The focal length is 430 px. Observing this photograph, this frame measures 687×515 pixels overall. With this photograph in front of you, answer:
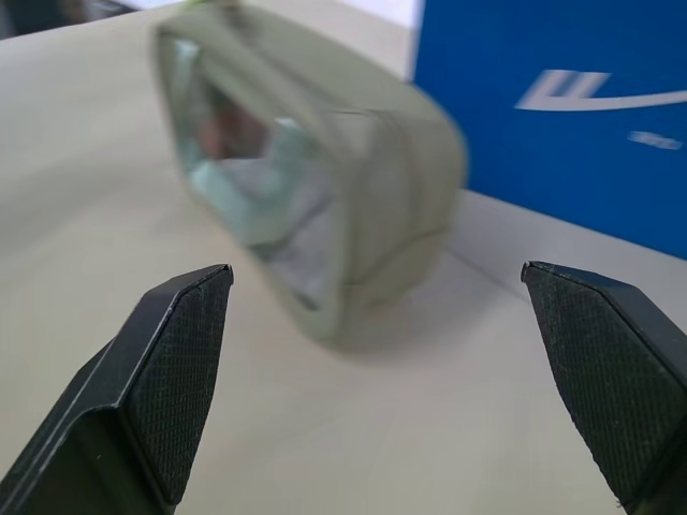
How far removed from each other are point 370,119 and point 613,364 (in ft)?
0.522

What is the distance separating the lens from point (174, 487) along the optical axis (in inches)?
2.65

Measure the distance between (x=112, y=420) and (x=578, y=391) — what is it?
0.260ft

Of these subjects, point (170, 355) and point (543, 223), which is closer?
point (170, 355)

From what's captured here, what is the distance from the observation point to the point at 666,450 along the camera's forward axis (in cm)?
6.1

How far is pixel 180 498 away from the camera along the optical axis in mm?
70

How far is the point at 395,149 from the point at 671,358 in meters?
0.159

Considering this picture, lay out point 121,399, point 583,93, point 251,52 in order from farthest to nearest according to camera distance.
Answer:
point 583,93
point 251,52
point 121,399

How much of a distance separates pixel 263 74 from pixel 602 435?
198 mm

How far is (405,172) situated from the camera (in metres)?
0.208

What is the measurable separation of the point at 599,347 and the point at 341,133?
0.482ft

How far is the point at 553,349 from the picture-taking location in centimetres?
8.9

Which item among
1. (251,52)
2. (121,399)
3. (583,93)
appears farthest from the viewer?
(583,93)

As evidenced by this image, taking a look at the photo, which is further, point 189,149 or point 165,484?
point 189,149

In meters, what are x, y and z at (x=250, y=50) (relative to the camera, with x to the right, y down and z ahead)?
(-0.048, -0.113, 0.232)

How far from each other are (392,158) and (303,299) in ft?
0.335

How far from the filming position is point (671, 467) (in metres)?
0.060

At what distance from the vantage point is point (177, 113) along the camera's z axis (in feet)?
1.022

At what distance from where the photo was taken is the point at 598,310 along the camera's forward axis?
7.3cm

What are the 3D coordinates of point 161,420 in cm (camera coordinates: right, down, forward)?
(-2.7, 2.5, 6.3)

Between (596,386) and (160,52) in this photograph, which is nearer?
(596,386)

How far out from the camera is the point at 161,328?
2.62 inches

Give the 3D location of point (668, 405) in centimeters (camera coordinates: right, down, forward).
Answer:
(4.7, 2.1, 5.9)
